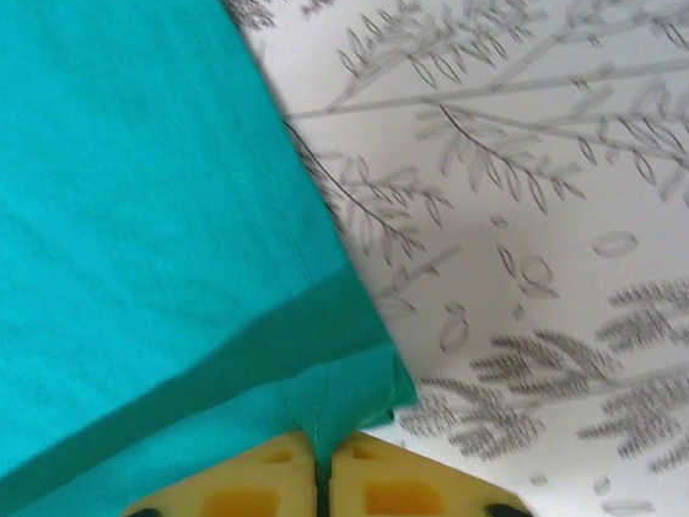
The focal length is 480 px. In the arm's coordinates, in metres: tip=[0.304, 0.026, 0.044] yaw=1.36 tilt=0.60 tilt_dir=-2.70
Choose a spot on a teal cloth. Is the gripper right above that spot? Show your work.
Teal cloth: pixel (144, 301)
Going straight down, the gripper lands at: (356, 421)
Error right in the picture ≈ -0.070 m
Error up in the picture ≈ 0.029 m
Picture right, in the arm's axes = (cos(yaw), sin(yaw)) = (cos(1.36), sin(1.36)) = (0.209, 0.978)
Picture up, in the arm's axes = (-sin(yaw), cos(yaw)) = (-0.978, 0.209)
Move = error right × picture right + error up × picture up = -0.070 × (0.209, 0.978) + 0.029 × (-0.978, 0.209) = (-0.043, -0.062) m
Goal = tip + move = (0.304, 0.026) + (-0.043, -0.062) = (0.261, -0.036) m
Distance to move = √((-0.043)² + (-0.062)²) = 0.075 m
Lined up (within 0.02 m)? 0.075 ≥ 0.02, so no
